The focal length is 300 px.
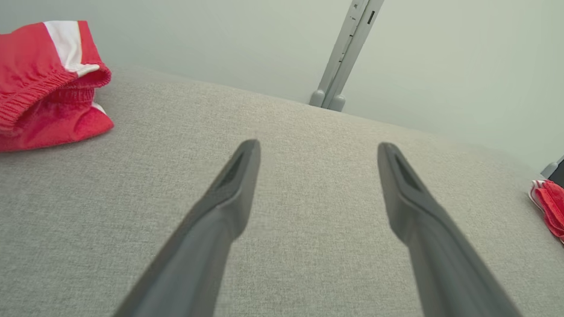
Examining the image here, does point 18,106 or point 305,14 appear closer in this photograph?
point 18,106

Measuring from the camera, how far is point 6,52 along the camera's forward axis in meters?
0.266

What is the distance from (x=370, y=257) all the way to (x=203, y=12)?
686 mm

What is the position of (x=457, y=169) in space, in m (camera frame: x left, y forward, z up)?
(-0.297, 0.474, -0.019)

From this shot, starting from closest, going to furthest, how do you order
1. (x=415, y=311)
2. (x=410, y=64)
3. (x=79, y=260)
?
(x=79, y=260) < (x=415, y=311) < (x=410, y=64)

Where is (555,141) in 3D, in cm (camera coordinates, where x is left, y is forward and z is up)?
(-102.2, 98.2, 6.0)

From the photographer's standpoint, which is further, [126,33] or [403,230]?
[126,33]

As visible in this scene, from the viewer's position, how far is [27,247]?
0.220 meters

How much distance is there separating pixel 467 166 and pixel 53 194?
572 millimetres

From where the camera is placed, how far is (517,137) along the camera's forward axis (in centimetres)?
98.4

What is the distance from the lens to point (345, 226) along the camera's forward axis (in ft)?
1.007

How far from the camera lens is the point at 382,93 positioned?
0.893 metres

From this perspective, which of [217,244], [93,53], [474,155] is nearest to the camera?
[217,244]

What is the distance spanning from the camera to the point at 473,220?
1.228ft

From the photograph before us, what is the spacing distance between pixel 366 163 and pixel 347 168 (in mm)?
38

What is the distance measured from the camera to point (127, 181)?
0.278 meters

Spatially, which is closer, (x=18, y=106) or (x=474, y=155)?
(x=18, y=106)

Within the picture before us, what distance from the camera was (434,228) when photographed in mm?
69

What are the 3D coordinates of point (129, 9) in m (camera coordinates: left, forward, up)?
(0.362, 0.698, 0.356)

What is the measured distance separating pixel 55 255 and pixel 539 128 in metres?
1.321

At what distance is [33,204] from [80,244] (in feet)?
0.182

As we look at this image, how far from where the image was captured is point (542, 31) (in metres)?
0.750

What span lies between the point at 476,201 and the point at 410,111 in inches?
23.17
